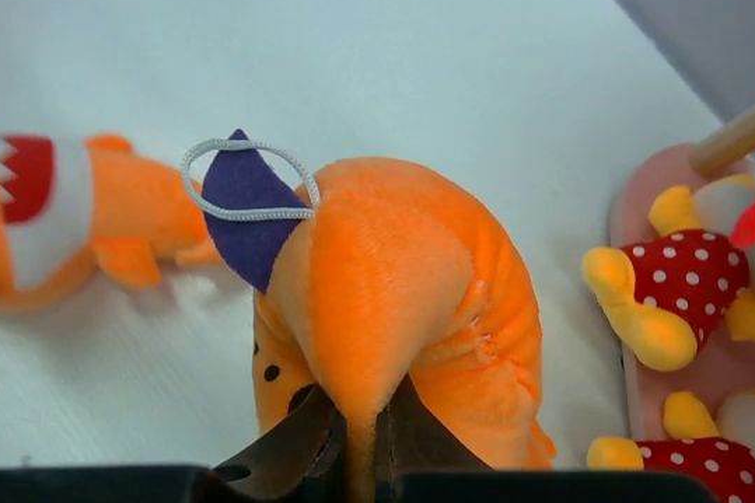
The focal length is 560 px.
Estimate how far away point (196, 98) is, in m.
0.422
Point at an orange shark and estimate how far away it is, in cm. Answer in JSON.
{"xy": [39, 212], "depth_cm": 30.5}
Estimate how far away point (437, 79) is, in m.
0.463
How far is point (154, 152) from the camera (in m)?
0.408
